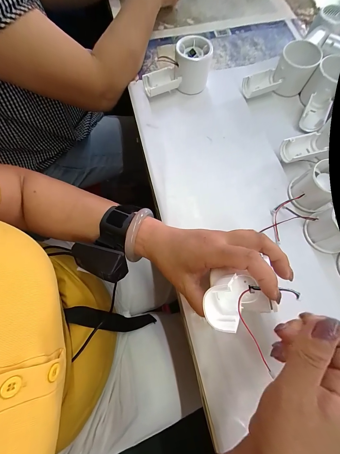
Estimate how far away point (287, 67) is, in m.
0.322
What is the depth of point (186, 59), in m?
0.314
